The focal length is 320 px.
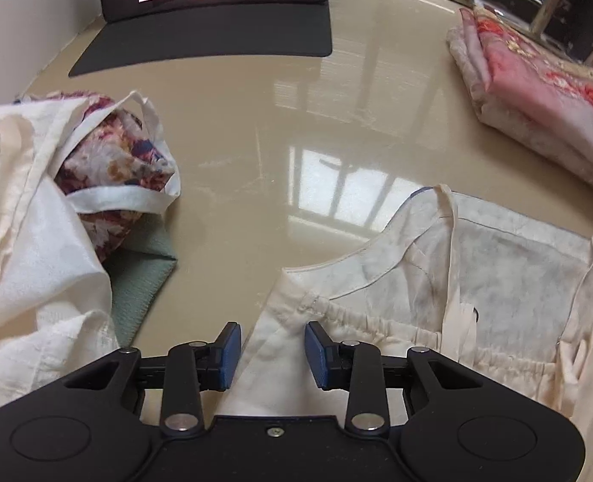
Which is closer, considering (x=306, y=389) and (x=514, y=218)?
(x=306, y=389)

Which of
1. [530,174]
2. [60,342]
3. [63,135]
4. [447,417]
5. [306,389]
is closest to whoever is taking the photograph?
[447,417]

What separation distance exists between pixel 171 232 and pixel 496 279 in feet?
0.713

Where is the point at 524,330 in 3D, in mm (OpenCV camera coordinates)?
(159, 60, 172)

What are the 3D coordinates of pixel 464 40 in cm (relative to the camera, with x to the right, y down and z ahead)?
(17.7, -20.8, 24.7)

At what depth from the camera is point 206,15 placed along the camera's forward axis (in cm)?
28.4

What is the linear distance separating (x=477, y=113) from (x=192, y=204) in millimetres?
250

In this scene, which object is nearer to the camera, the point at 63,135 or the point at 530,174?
the point at 63,135

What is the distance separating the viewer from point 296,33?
0.882 feet

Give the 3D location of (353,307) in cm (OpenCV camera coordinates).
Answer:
(3.2, 3.7, 17.6)

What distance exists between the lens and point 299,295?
0.176 meters

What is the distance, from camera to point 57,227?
103mm

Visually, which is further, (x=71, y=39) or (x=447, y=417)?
(x=71, y=39)

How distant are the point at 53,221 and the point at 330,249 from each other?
14.8 cm

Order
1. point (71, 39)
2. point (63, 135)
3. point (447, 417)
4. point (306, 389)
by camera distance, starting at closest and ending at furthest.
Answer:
point (447, 417) < point (63, 135) < point (306, 389) < point (71, 39)

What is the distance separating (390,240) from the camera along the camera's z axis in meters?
0.192

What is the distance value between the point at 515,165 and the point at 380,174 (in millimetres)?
136

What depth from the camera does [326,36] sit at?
0.269 meters

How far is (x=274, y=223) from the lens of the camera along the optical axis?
0.193 m

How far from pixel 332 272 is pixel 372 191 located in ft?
0.206

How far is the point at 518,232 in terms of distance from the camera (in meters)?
0.197

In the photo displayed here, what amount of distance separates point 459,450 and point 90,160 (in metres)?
0.172

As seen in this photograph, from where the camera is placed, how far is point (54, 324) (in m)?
0.090
